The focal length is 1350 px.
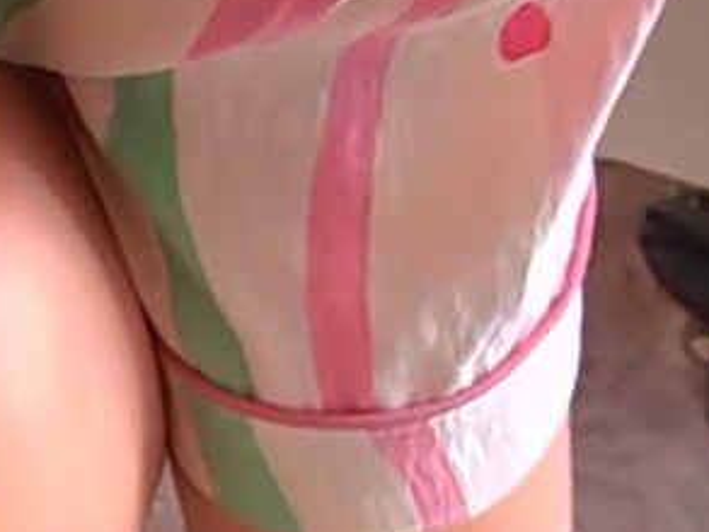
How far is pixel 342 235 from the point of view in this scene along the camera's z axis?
0.708 feet

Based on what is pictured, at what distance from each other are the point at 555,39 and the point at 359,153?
33mm

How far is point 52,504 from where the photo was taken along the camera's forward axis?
194 millimetres

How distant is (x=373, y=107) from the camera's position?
0.684 ft

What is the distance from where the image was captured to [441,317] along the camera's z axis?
0.22 meters

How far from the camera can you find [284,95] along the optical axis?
204 millimetres

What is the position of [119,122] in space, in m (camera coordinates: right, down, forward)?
(-0.038, -0.023, 0.214)

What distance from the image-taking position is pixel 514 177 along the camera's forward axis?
0.21 m

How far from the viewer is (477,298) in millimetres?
221

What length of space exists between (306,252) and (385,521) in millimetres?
59

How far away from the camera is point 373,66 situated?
8.12 inches

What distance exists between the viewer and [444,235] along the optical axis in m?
0.21

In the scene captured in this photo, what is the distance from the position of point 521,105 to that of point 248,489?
88mm

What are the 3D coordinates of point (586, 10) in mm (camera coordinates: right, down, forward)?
(33, -37, 204)

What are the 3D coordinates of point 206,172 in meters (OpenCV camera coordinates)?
(-0.024, -0.015, 0.212)
